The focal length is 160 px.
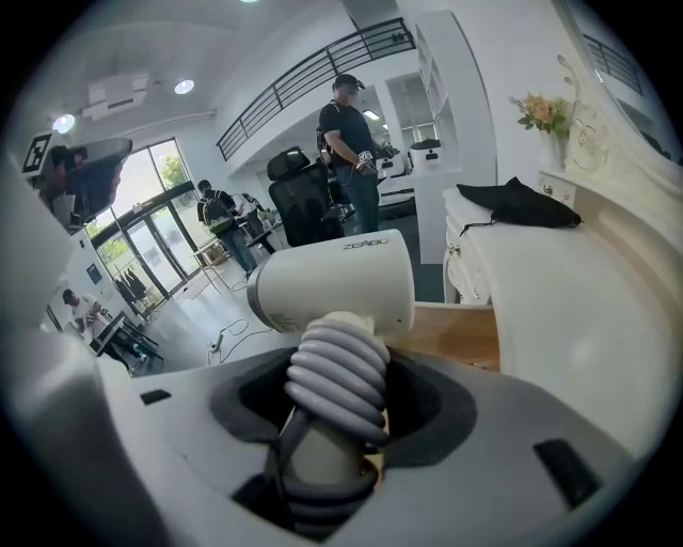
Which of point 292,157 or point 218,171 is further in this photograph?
point 218,171

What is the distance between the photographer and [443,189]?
0.906 m

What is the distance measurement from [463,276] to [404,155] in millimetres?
2781

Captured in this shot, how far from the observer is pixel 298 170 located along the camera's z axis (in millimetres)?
1058

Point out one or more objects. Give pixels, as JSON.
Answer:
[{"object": "barrel", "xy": [342, 281]}, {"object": "handle", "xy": [317, 463]}, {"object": "cord", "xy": [338, 377]}]

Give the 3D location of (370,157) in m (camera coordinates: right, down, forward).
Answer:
(0.221, -0.852, 1.062)

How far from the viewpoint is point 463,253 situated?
31.6cm

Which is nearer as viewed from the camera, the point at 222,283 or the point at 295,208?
the point at 295,208

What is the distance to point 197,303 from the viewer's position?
2205 millimetres

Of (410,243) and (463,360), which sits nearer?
(463,360)

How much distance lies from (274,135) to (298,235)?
3.554 m

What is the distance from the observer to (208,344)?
51.50 inches

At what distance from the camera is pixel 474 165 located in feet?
2.369

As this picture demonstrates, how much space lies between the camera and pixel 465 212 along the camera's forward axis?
0.985ft

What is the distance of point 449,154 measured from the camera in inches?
43.59

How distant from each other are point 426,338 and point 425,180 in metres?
1.074

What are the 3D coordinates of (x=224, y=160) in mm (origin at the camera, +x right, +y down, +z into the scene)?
(-3902, -3648, 4037)

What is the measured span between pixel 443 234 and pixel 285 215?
1240 mm
